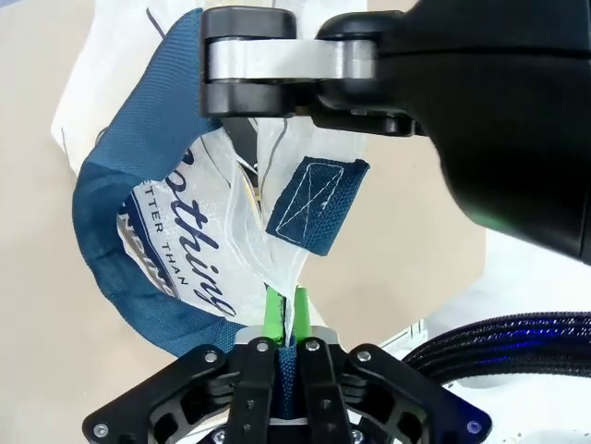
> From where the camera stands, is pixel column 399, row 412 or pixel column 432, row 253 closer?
pixel column 399, row 412
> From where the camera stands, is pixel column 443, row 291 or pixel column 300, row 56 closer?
pixel column 300, row 56
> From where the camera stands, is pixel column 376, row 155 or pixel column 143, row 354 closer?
pixel column 143, row 354
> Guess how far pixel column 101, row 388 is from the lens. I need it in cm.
34.2
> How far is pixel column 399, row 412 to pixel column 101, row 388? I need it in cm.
40.7
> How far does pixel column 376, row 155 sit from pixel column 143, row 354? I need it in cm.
42.0
